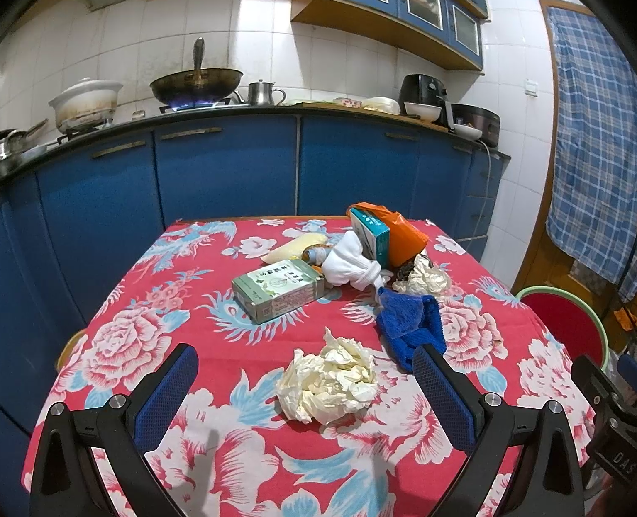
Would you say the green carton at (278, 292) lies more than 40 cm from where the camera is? no
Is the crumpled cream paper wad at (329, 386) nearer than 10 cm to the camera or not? no
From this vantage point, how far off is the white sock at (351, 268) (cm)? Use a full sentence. Measured from the camera, the white sock at (351, 268) is 26.9 cm away.
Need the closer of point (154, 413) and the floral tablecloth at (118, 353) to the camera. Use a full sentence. Between point (154, 413) and the floral tablecloth at (118, 353), the one closer to the camera is point (154, 413).
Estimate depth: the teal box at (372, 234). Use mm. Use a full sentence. The distance from the camera to the teal box at (372, 234) is 260 mm.
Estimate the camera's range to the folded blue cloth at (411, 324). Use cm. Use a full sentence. The distance between the lens and the folded blue cloth at (411, 324) is 21.2 cm.
